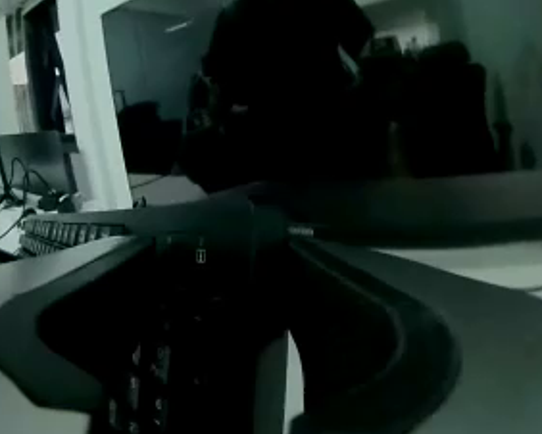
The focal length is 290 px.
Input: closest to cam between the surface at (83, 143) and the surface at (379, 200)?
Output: the surface at (379, 200)
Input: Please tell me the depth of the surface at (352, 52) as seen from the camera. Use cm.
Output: 27.3 cm
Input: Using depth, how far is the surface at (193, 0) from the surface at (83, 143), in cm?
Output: 71.3 cm
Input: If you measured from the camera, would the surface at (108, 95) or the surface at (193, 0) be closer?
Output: the surface at (193, 0)
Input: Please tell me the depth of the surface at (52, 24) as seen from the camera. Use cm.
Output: 102.3 cm
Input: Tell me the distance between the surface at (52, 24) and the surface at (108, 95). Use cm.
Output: 96.7 cm
